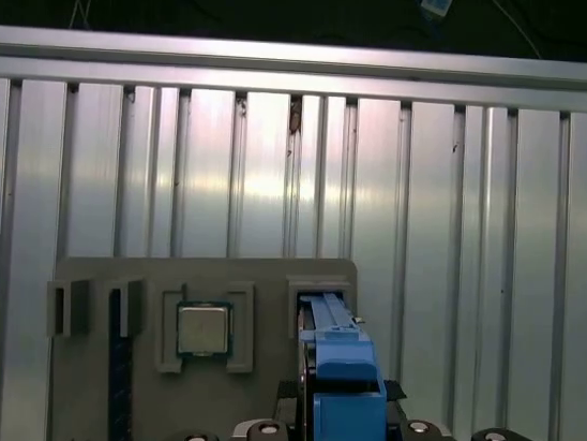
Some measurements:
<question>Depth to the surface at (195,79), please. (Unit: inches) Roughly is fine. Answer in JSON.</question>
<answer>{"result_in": 12}</answer>
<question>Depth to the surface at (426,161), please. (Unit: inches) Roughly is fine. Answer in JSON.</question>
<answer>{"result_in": 12}</answer>
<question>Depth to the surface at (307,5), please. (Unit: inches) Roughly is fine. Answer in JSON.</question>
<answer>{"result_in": 46}</answer>
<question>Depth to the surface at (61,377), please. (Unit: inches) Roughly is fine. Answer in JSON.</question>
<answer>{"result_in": 11}</answer>
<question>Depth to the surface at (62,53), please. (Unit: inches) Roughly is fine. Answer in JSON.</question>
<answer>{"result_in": 12}</answer>
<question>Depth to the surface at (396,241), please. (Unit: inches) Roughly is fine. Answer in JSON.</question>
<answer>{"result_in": 12}</answer>
